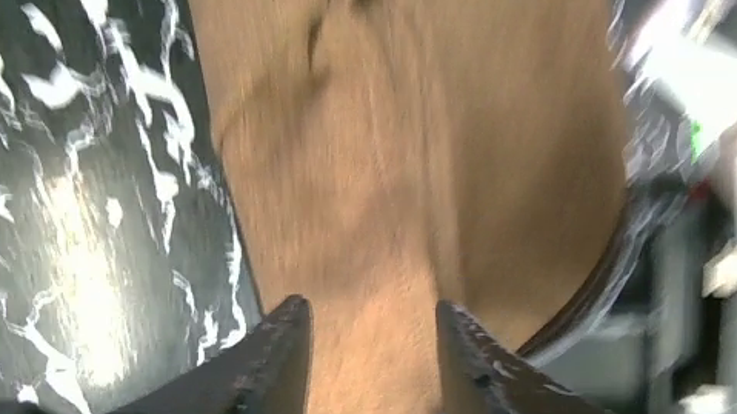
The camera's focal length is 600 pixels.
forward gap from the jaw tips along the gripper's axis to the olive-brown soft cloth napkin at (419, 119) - 0.101 m
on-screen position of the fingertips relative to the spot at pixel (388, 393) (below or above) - above
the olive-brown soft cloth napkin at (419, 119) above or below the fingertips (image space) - above
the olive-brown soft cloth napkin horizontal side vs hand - right
